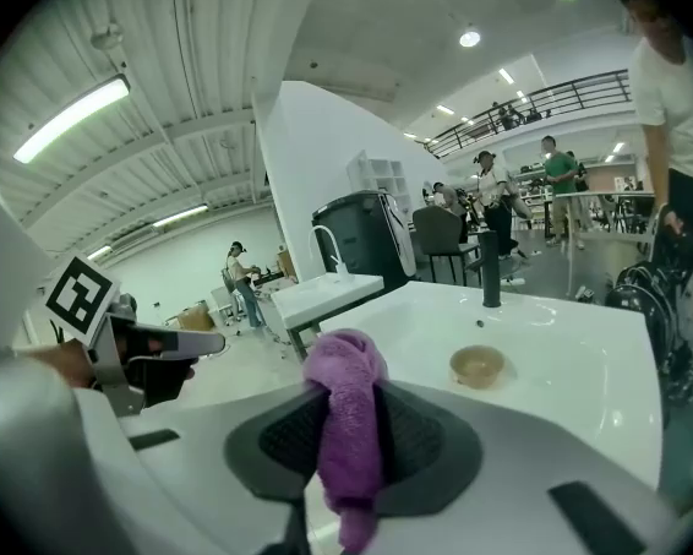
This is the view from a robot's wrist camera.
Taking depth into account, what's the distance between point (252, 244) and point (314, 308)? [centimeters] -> Around 424 centimeters.
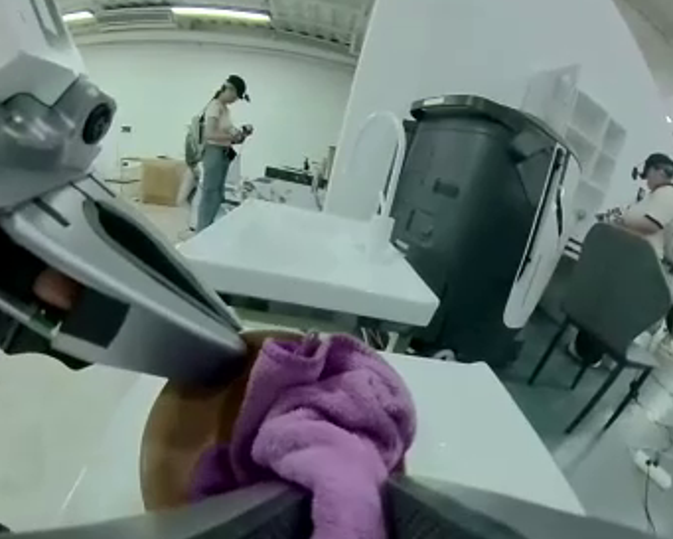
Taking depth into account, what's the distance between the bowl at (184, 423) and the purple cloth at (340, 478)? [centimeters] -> Around 8 centimeters.
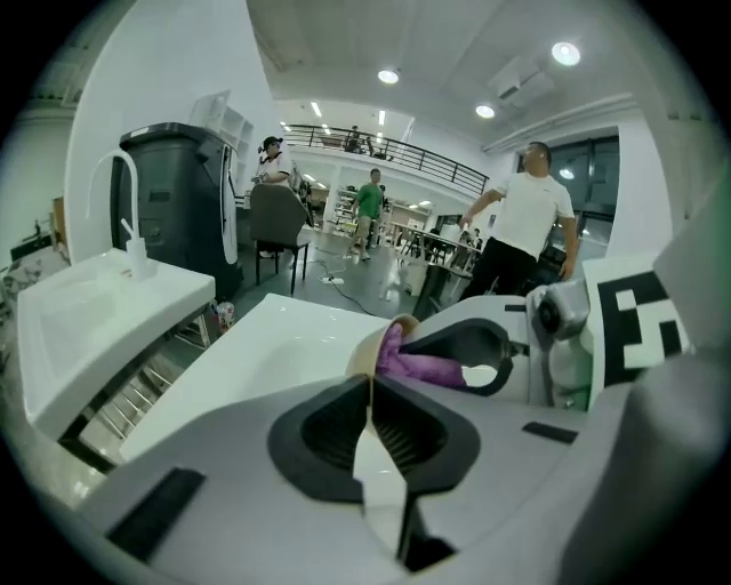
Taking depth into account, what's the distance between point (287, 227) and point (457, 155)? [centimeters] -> Around 575 centimeters.
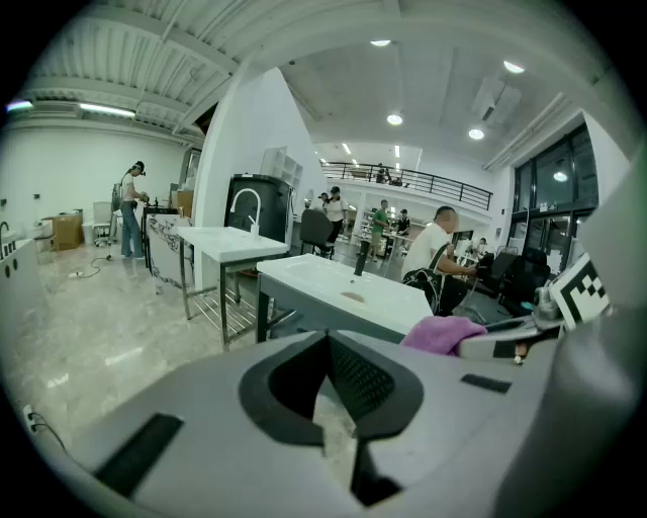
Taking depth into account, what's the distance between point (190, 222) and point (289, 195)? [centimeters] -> Around 111 centimeters.
